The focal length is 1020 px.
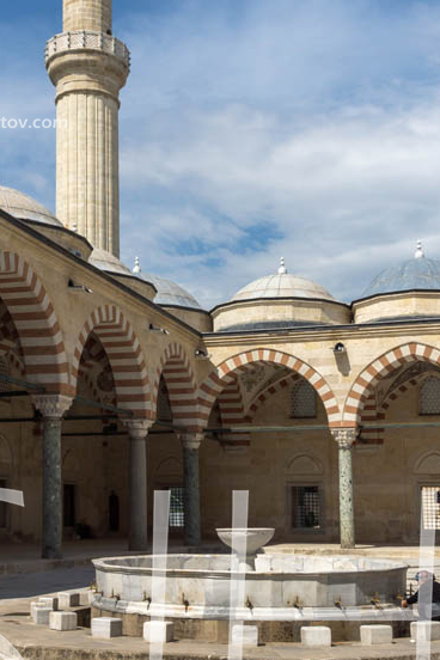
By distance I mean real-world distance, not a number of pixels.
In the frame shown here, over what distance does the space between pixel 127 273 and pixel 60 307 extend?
9010 millimetres

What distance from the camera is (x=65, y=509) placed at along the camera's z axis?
24.0m

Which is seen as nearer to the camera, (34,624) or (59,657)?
(59,657)

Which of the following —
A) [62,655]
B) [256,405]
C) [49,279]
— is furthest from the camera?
[256,405]

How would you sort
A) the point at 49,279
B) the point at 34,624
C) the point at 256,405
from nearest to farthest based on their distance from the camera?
the point at 34,624, the point at 49,279, the point at 256,405

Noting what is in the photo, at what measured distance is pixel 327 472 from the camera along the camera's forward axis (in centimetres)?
2427

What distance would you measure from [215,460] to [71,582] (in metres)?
12.7

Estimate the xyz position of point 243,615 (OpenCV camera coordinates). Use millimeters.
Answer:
(170, 2052, 7412)

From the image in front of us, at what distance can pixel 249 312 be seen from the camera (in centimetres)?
2407

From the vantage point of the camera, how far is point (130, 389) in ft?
61.5

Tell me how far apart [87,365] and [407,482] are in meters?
7.95

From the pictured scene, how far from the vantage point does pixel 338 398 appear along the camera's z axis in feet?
67.3

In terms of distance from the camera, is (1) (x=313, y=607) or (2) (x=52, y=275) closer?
(1) (x=313, y=607)

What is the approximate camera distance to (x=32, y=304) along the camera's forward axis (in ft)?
48.7

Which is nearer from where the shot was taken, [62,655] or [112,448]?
[62,655]

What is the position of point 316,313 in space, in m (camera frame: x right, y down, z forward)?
(2.27, -0.38, 23.94)

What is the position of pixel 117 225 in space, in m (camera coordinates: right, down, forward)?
(-2.62, -2.68, 26.07)

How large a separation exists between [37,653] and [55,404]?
8.60m

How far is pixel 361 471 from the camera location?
23.9 meters

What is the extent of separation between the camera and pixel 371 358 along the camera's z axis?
796 inches

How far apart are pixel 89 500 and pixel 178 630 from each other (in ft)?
58.3

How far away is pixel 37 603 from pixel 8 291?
6.77 metres

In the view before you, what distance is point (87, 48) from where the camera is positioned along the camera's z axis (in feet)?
82.1
